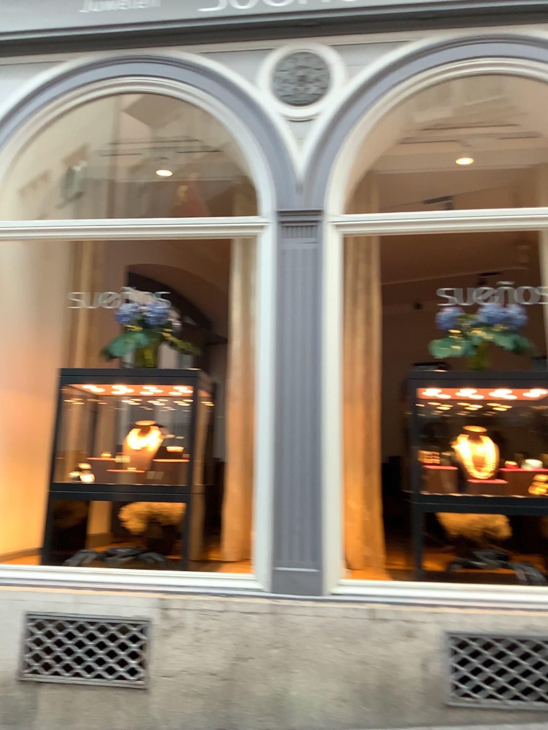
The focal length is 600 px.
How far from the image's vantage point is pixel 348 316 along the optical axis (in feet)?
11.1

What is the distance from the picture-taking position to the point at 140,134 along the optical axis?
13.5 feet

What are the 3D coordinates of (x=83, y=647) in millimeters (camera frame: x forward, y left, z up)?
(3135, 986, -1507)

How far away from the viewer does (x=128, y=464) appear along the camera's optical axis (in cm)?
387

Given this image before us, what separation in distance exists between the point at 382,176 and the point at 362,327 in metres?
1.70

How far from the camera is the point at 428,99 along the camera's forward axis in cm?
358

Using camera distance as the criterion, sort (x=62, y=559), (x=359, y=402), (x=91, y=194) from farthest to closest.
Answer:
(x=91, y=194) → (x=62, y=559) → (x=359, y=402)

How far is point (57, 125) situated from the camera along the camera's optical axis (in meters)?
3.85

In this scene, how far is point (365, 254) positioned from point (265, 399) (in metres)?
1.01

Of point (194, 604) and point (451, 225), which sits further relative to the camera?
point (451, 225)

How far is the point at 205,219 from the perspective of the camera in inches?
142

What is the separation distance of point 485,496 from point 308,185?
81.7 inches

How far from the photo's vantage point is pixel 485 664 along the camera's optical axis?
2863mm

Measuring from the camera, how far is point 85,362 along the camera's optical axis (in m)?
4.35

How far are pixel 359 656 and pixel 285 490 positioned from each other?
2.87 feet

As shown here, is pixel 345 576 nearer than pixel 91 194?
Yes

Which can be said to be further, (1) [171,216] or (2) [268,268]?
(1) [171,216]

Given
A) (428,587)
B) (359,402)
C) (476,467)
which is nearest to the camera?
(428,587)

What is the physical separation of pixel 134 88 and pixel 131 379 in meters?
1.81

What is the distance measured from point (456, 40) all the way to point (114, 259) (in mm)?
2781

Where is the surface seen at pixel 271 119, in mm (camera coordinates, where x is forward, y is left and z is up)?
(3631, 10, 1427)

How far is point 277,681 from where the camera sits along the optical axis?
2.97 m

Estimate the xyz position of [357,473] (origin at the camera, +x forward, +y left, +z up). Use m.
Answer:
(3.23, -0.45, -0.62)
